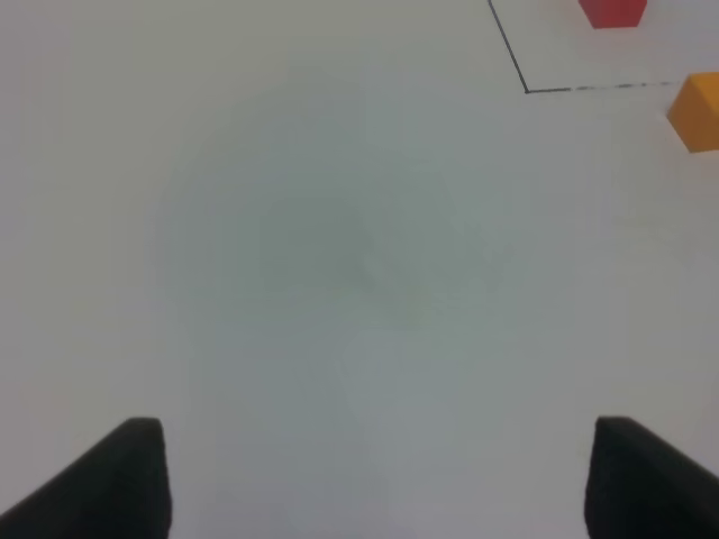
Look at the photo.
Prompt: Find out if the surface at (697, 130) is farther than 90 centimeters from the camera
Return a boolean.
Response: False

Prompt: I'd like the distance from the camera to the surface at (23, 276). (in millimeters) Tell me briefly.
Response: The surface at (23, 276) has a depth from the camera of 339 millimeters.

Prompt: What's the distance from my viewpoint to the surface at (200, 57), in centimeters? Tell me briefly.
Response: Measured from the camera, the surface at (200, 57) is 44.0 centimeters away.

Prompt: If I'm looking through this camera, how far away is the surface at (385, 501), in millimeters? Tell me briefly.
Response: From the lens, the surface at (385, 501) is about 284 millimeters away.

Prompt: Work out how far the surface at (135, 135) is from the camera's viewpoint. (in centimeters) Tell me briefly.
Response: The surface at (135, 135) appears at a camera distance of 39.8 centimeters.

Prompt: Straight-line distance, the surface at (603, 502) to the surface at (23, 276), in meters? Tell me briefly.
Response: The surface at (603, 502) and the surface at (23, 276) sit about 0.310 meters from each other.

